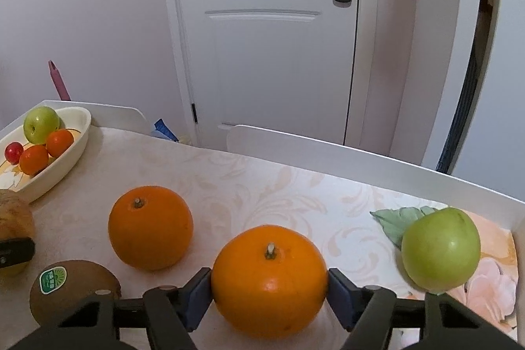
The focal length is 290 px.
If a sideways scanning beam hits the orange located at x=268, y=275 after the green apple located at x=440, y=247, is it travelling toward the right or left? left
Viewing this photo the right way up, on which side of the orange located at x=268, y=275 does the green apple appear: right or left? right
